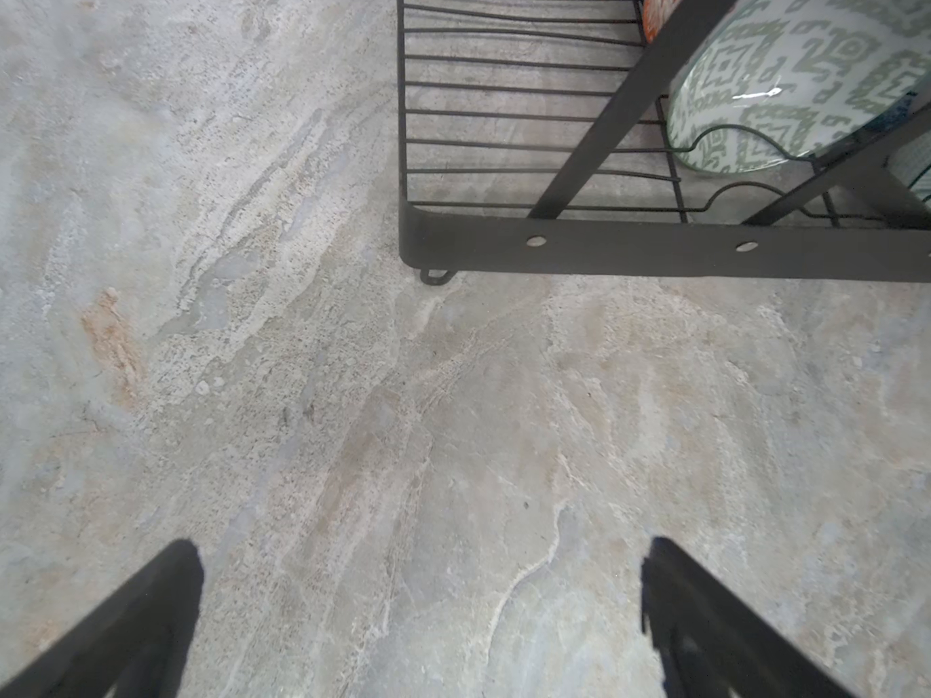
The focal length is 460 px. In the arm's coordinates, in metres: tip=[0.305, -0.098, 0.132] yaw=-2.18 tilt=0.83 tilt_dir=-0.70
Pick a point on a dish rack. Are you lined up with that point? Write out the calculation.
Dish rack: pixel (484, 94)
Going straight down, the gripper lands at: (397, 516)
Gap right in the picture ≈ 0.050 m
Gap up in the picture ≈ 0.222 m
Picture right, in the arm's axes = (cos(yaw), sin(yaw)) = (cos(-2.18), sin(-2.18)) = (-0.572, -0.820)
Picture up, in the arm's axes = (-sin(yaw), cos(yaw)) = (0.820, -0.572)
Move = gap right * picture right + gap up * picture up = 0.050 * (-0.572, -0.820) + 0.222 * (0.820, -0.572) = (0.153, -0.168) m
New position = tip + move = (0.305, -0.098) + (0.153, -0.168) = (0.458, -0.266) m
Distance to move = sqrt(0.153^2 + (-0.168)^2) = 0.227 m
Lined up (within 0.02 m)? 0.227 >= 0.02, so no
